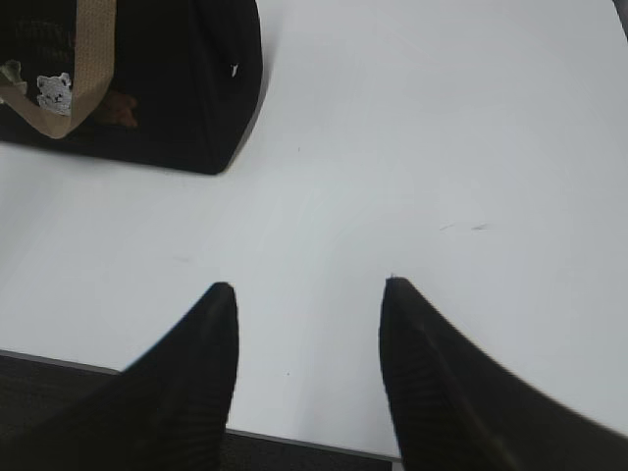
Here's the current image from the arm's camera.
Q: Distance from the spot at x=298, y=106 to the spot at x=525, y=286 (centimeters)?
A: 26.1 cm.
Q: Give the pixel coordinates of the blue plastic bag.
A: Not in the image.
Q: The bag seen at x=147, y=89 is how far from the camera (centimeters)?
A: 36.2 cm.
